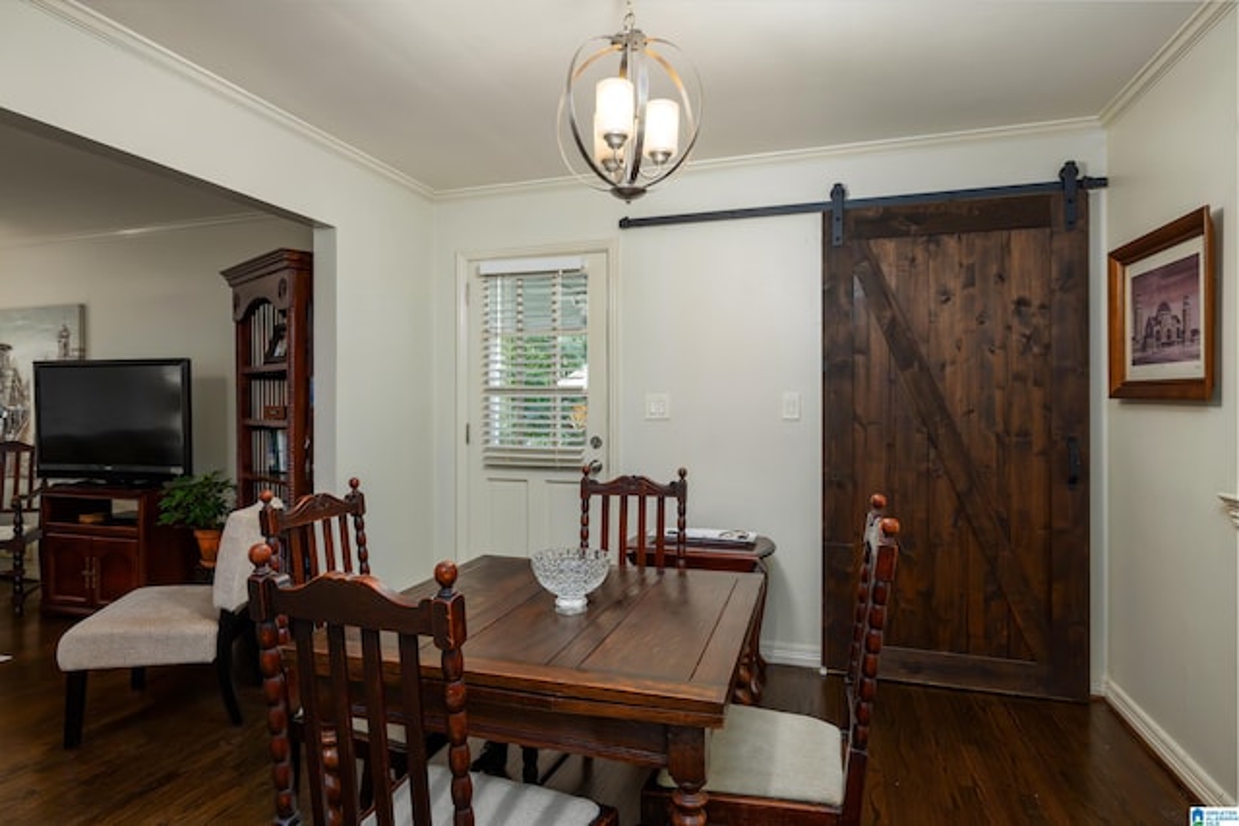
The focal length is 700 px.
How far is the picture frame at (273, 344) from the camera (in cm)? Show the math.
Endpoints: (281, 321), (275, 363)
True size ~ 22.4 cm
Size in the image = sqrt((281 - 275)**2 + (363 - 321)**2) = 42 px
Distance = focal length * true size / size in the image = 700 * 22.4 / 42 = 373.3 cm
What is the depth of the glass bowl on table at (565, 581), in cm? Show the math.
Endpoints: (530, 565), (610, 565)
True size ~ 21.1 cm
Size in the image = 610 - 530 = 80 px
Distance = focal length * true size / size in the image = 700 * 21.1 / 80 = 184.6 cm
